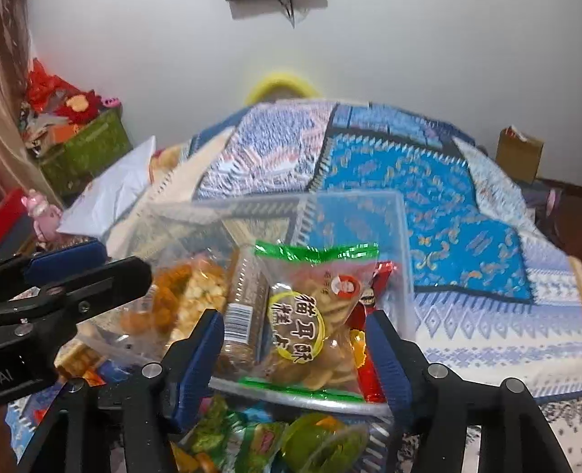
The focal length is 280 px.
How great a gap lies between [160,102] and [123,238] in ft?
4.145

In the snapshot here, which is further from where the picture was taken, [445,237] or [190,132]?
[190,132]

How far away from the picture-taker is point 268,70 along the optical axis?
3.621ft

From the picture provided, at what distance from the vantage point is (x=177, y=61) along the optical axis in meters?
1.108

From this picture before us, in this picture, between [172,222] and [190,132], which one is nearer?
[172,222]

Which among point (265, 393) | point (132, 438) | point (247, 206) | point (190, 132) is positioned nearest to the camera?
point (132, 438)

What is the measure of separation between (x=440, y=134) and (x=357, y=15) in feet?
2.672

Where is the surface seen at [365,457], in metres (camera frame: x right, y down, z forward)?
(0.051, 0.149, 0.142)

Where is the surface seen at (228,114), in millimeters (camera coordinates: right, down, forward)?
(-312, -619, 1298)

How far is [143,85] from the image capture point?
1.214 metres

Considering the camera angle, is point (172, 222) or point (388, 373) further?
point (172, 222)

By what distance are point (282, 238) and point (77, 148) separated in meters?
1.414

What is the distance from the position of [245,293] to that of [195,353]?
0.449 feet

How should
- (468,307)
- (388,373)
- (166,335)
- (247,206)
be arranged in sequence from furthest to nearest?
(247,206) → (468,307) → (166,335) → (388,373)

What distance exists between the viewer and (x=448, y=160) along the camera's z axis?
1.203ft

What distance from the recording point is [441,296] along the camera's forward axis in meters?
0.213

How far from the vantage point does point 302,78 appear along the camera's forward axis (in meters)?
1.110

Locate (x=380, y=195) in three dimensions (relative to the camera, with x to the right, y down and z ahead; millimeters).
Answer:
(72, -33, 217)

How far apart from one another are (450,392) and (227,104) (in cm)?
143.1

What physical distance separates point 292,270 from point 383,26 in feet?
3.878

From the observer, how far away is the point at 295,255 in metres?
0.173

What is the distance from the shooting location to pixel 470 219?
10.54 inches

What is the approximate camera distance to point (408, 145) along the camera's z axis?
0.387 m
